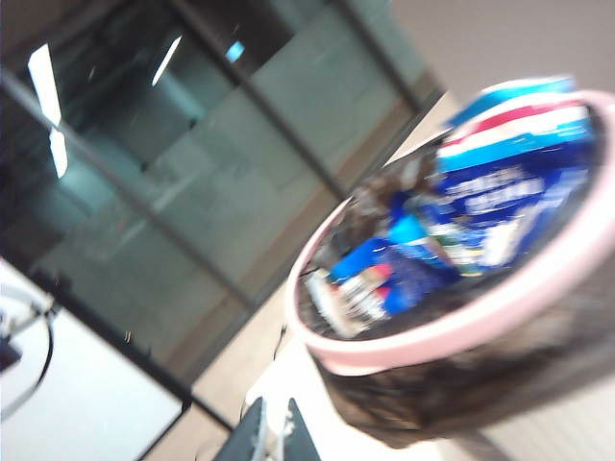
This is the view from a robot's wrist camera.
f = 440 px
The scene depth at pixel (141, 44) is 9.5 ft.
The scene depth at pixel (216, 418) is 3.5 ft.
The scene depth at pixel (71, 170) is 8.6 ft.
